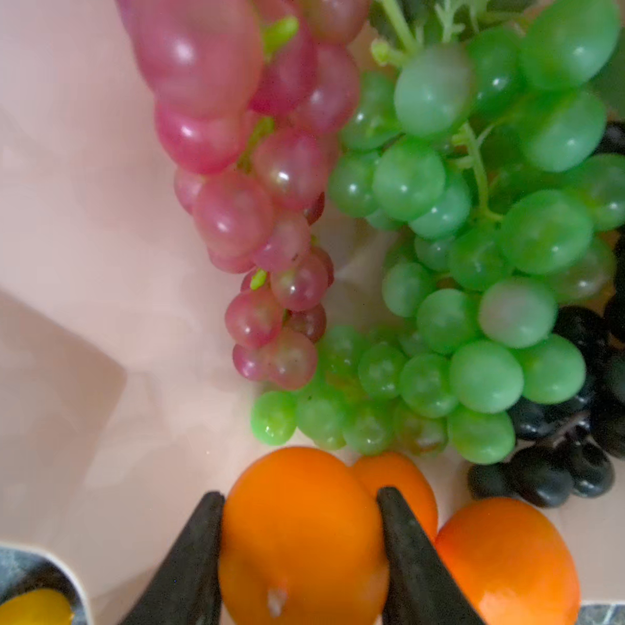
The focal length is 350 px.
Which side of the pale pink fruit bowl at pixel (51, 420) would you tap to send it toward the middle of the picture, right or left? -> left
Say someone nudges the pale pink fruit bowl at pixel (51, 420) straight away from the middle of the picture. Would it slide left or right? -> left
